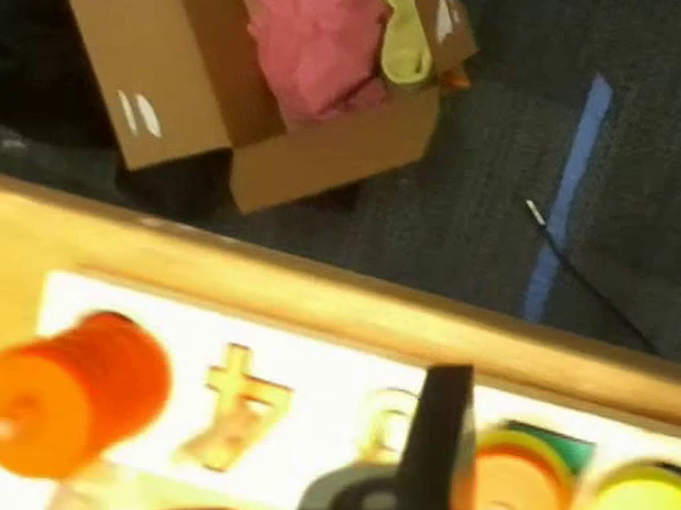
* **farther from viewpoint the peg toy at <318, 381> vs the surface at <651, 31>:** the surface at <651, 31>
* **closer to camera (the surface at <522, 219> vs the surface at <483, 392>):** the surface at <483, 392>
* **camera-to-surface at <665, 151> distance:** 113.1 centimeters
